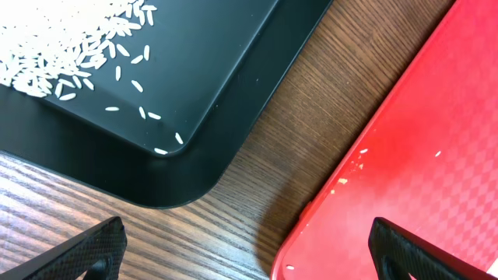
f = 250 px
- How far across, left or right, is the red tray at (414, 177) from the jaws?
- 5 inches to the right
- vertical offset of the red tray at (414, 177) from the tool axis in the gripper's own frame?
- 2 inches down
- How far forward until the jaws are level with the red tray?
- 4 inches
